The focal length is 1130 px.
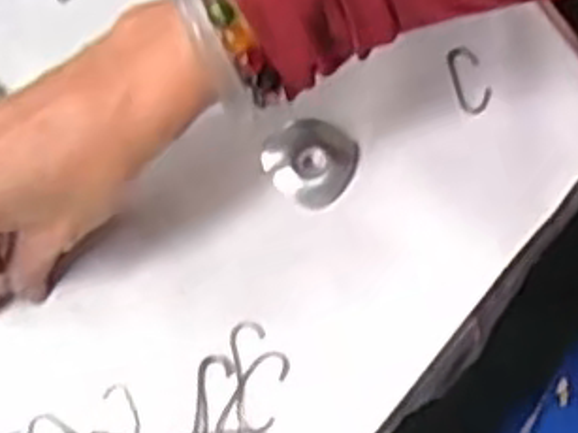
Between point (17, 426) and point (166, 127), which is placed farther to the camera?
point (17, 426)

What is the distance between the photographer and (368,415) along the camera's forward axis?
1.445 ft

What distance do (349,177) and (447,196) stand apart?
4.4 cm

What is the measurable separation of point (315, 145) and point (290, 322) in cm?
7.8

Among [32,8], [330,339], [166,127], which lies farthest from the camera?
[32,8]

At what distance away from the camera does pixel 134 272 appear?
0.486 m

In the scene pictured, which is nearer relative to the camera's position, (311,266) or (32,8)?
(311,266)

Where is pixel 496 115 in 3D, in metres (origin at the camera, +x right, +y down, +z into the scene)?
(0.090, -0.044, 0.488)

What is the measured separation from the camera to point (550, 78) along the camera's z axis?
492 millimetres

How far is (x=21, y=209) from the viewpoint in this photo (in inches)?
16.44

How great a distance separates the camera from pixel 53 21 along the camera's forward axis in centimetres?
55.6

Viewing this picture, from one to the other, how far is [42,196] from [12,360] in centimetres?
9.0

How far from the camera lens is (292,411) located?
44.5 cm

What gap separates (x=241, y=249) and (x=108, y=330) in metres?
0.065

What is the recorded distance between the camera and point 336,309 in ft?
1.522

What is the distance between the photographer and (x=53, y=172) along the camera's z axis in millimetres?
411

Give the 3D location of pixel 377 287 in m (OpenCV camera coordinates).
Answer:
(0.037, 0.029, 0.465)

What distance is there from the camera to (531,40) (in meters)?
0.498

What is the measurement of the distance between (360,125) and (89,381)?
0.518ft

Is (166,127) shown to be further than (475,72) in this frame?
No

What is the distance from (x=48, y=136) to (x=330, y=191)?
0.131m

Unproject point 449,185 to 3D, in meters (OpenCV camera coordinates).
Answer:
(0.069, -0.013, 0.481)

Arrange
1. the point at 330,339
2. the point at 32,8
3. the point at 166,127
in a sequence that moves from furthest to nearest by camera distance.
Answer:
the point at 32,8, the point at 330,339, the point at 166,127
